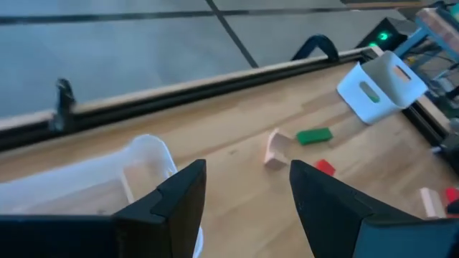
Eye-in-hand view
How far the fingers are from the green bar block? A rough figure will do. Answer in a sentence. The fingertips are 38 centimetres from the green bar block.
